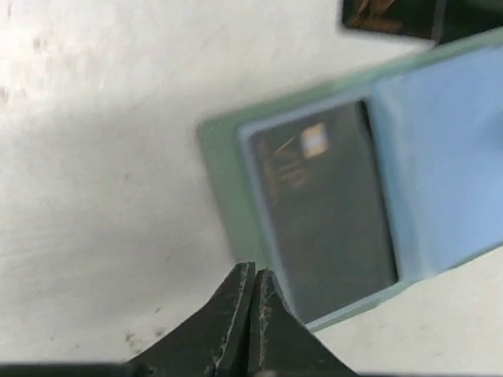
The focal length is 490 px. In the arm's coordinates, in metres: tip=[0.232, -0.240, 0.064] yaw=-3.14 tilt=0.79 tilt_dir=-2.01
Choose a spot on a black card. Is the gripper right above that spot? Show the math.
Black card: pixel (314, 160)
Spot straight below the gripper: (208, 242)
Gap right in the picture ≈ 0.040 m
Gap up in the picture ≈ 0.033 m
Picture right, in the arm's axes = (cos(yaw), sin(yaw)) = (cos(-3.14), sin(-3.14)) = (-1.000, -0.002)
Picture up, in the arm's axes = (-sin(yaw), cos(yaw)) = (0.002, -1.000)
Move = gap right * picture right + gap up * picture up = 0.040 * (-1.000, -0.002) + 0.033 * (0.002, -1.000) = (-0.040, -0.033) m
Target = tip + move = (0.232, -0.240) + (-0.040, -0.033) = (0.192, -0.273) m
Length of the move = sqrt((-0.040)^2 + (-0.033)^2) = 0.052 m
Lined up (within 0.02 m)? 0.052 >= 0.02, so no
